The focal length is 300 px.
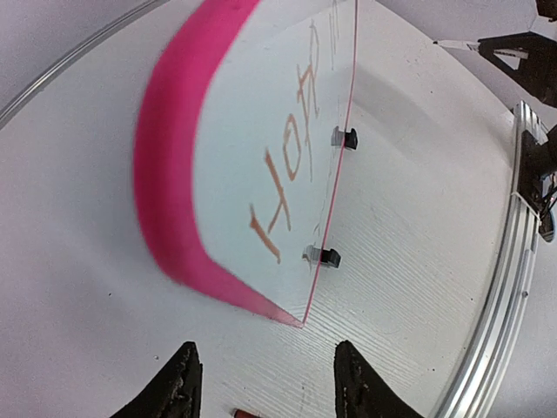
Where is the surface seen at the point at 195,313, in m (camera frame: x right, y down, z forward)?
(-0.075, 0.108, 0.274)

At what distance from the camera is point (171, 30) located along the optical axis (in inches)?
15.52

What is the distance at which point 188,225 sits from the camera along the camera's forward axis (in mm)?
295

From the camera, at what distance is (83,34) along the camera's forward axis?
1.185 feet

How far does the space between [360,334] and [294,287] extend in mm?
93

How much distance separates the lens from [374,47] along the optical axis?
1.528ft

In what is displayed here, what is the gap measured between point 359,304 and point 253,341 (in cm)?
12.2

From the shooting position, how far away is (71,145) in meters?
0.30

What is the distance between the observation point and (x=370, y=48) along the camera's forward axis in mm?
462

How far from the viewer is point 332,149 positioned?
0.37 metres

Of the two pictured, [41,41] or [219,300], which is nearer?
[219,300]

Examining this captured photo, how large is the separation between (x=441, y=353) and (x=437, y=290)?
0.09 metres

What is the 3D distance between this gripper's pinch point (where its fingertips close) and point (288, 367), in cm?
21.2

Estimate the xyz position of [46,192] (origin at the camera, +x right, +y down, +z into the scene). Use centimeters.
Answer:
(-26.5, -1.4, 28.1)

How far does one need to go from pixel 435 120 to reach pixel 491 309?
0.31 metres

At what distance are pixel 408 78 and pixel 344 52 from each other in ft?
0.41

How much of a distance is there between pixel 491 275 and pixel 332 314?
27.4 cm

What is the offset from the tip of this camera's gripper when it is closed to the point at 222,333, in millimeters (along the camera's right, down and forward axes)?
(-48, 77, 178)

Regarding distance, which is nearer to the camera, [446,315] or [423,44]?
[446,315]

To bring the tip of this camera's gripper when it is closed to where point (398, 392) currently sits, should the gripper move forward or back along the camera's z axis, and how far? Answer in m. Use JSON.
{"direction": "back", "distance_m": 0.036}

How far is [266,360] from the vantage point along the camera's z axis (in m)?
0.27

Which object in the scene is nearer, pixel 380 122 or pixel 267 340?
pixel 267 340

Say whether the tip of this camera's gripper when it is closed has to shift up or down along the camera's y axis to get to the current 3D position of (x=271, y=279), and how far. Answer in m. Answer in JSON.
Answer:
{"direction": "down", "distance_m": 0.026}

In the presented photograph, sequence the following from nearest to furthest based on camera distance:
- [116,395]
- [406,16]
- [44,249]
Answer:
[116,395] < [44,249] < [406,16]

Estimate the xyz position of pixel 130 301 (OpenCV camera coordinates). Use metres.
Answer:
(-0.141, 0.098, 0.265)

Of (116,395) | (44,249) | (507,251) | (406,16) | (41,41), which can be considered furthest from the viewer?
(406,16)

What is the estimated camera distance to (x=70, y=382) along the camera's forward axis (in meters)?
0.22
